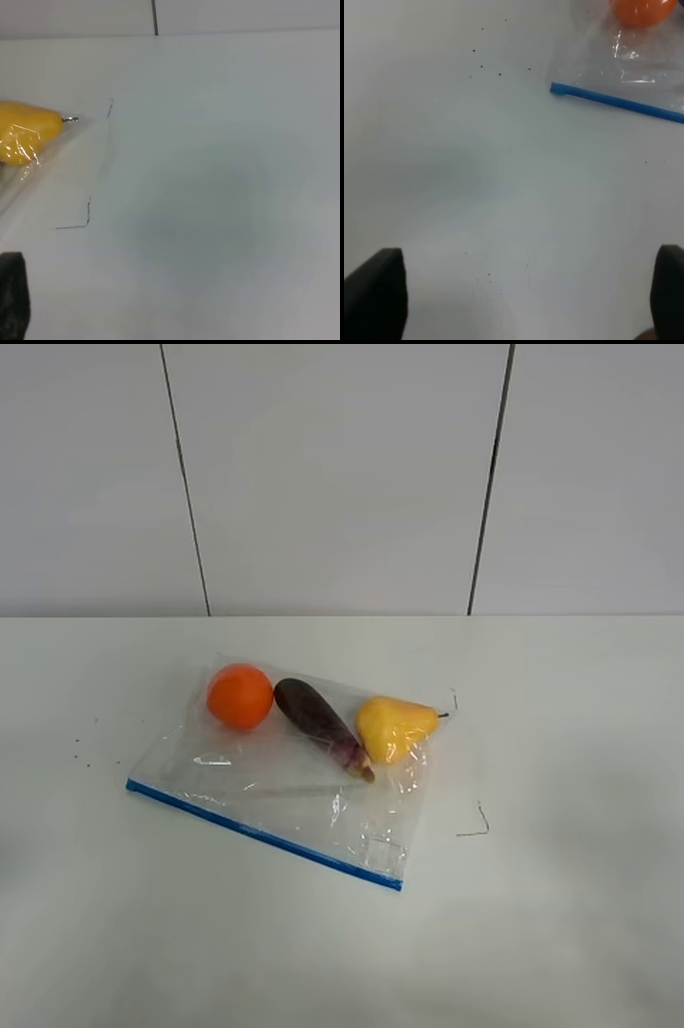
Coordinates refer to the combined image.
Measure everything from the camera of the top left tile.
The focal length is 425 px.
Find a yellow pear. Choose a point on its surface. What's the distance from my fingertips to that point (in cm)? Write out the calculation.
Where the fingertips would meet: at (190, 282), depth ≈ 12.0 cm
Yellow pear: at (20, 131), depth ≈ 49.7 cm
Forward = object depth − fingertip depth = 49.7 − 12.0 = 37.7 cm
Right of the fingertips ≈ -18.2 cm
Down from the fingertips ≈ -7.9 cm
Total distance = √(forward² + right² + down²) = √(37.7² + (-18.2)² + (-7.9)²) = 42.6 cm
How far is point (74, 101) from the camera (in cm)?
60.7
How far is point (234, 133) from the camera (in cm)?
53.6
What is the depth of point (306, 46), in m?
0.650
